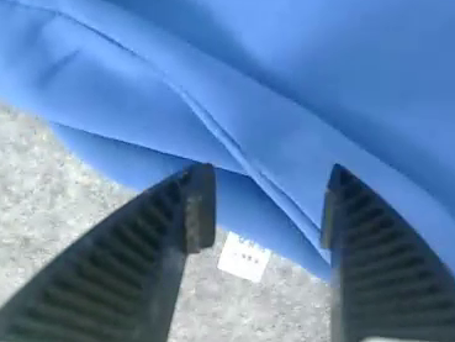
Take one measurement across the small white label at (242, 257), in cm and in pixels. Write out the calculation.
Physical span ≈ 1.6 cm
Edges: (222, 249), (264, 267)
Span in pixels = √((264 - 222)² + (267 - 249)²) = 46 px
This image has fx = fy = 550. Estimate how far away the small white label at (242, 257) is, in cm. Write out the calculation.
Distance = focal length · physical span / span in pixels = 550 · 1.6 / 46 = 19.1 cm
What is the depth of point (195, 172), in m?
0.128
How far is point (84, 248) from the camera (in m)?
0.097
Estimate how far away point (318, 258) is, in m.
0.185
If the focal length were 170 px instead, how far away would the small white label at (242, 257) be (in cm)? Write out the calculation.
Distance = focal length · physical span / span in pixels = 170 · 1.6 / 46 = 5.9 cm
